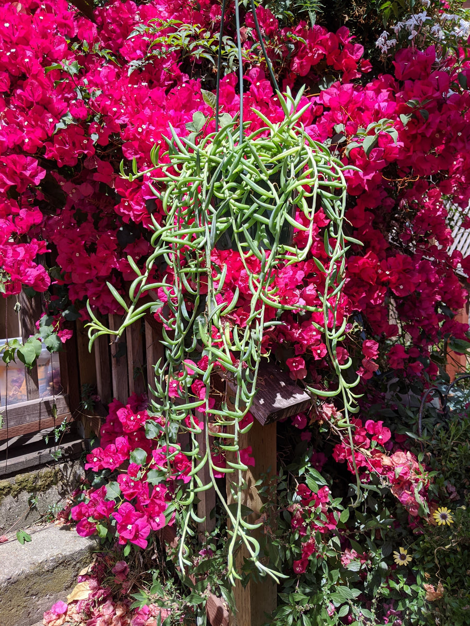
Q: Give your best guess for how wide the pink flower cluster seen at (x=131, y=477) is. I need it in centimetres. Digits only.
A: 19.9
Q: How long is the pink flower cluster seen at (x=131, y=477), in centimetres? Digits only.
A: 29.6
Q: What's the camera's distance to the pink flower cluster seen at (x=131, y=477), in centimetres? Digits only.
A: 112.5
